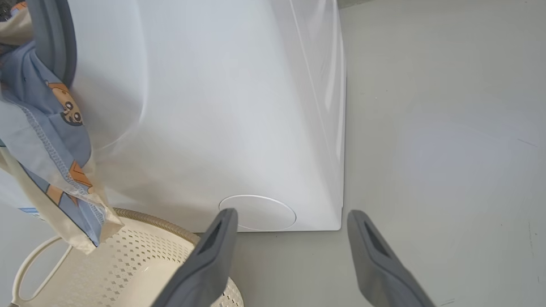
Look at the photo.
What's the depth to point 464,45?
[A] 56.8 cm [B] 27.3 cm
A

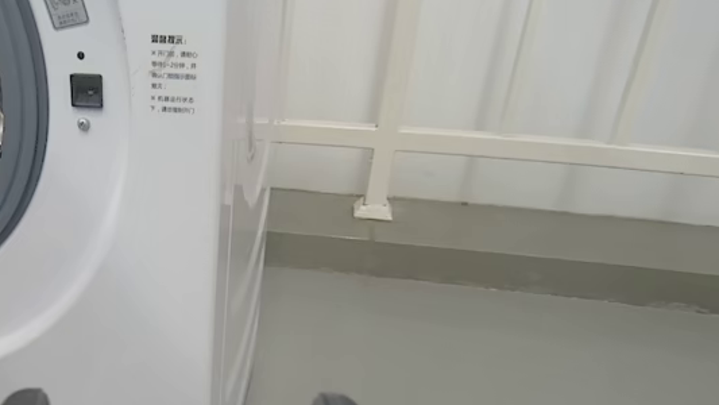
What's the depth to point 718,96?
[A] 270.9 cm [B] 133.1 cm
B

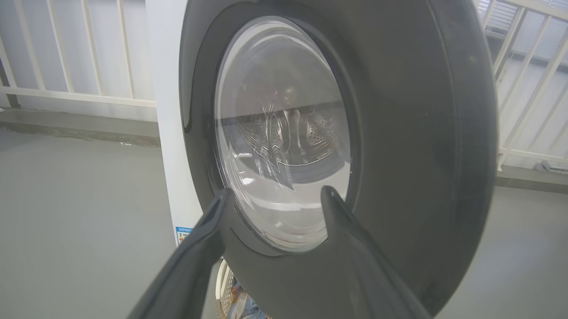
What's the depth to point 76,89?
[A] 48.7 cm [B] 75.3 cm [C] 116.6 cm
C

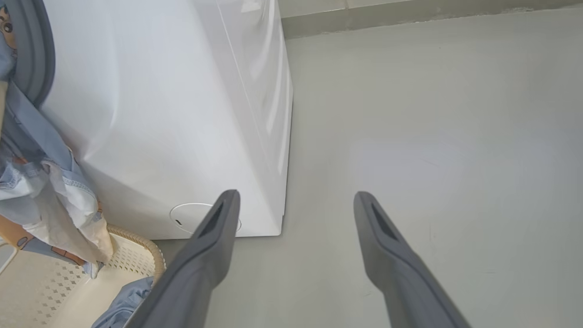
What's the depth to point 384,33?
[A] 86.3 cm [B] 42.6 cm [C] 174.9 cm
A

